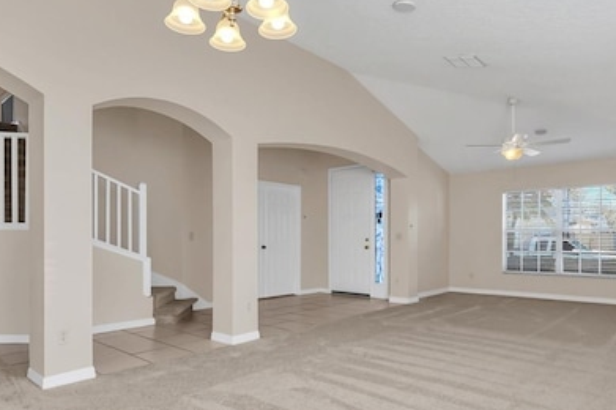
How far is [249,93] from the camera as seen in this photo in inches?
213

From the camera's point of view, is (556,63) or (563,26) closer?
(563,26)

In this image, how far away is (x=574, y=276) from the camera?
28.7 feet

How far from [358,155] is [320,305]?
2616mm

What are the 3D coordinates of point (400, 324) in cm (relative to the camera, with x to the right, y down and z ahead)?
(126, 162, 634)

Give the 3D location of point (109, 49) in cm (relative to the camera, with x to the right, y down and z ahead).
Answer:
(-171, -133, 419)

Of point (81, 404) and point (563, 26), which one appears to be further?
point (563, 26)

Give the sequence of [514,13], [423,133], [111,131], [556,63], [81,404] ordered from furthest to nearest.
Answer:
[423,133] > [111,131] > [556,63] > [514,13] > [81,404]

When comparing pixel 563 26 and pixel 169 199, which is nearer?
pixel 563 26

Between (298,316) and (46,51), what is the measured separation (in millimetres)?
4617

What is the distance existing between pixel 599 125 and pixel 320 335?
5.13 meters

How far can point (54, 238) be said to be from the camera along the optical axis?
3.72 metres

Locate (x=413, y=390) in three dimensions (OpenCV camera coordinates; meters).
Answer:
(0.81, 1.42, 3.55)

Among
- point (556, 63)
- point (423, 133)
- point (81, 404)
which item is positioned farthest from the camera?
point (423, 133)

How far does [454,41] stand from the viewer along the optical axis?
16.6 ft

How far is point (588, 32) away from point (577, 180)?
5.26 meters

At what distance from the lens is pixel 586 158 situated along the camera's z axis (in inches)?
339

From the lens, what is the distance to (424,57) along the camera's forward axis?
5659 mm

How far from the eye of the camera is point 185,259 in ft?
24.6

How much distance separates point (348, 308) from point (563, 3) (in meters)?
5.21

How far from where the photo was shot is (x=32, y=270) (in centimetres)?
386

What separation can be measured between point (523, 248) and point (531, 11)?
6.34m

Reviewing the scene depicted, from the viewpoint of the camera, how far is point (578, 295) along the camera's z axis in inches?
342
